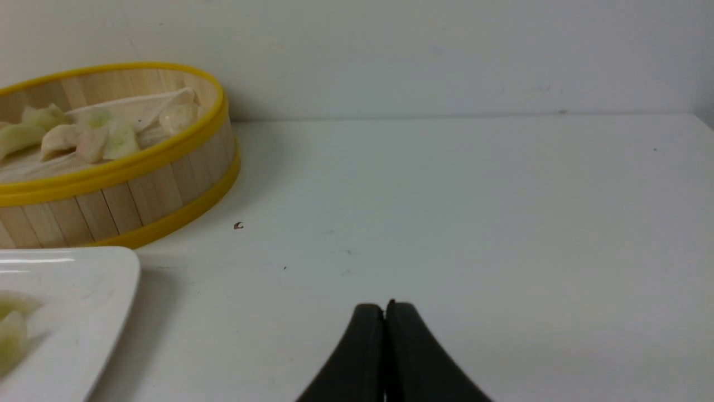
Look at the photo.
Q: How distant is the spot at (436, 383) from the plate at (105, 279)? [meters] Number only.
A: 0.344
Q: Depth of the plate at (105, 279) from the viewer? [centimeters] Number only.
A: 36.1
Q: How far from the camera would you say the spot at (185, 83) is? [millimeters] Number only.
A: 556
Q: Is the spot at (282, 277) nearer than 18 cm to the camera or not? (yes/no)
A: no
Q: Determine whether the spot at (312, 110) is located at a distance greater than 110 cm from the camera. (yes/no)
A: no
